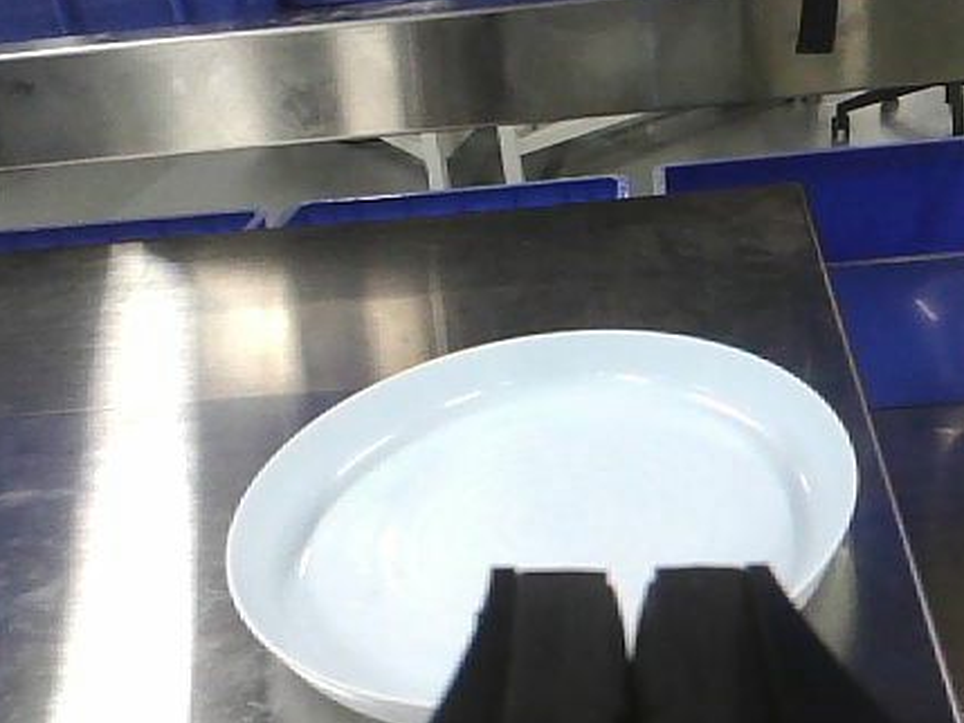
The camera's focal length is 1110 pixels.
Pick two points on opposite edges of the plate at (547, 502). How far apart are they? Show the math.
Physical span ≈ 18.2 cm
Edge pixels: (237, 604), (831, 410)
Apparent span = √((831 - 237)² + (604 - 410)²) = 625 px
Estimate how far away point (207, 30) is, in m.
0.574
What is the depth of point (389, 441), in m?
0.386
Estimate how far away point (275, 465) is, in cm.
35.5
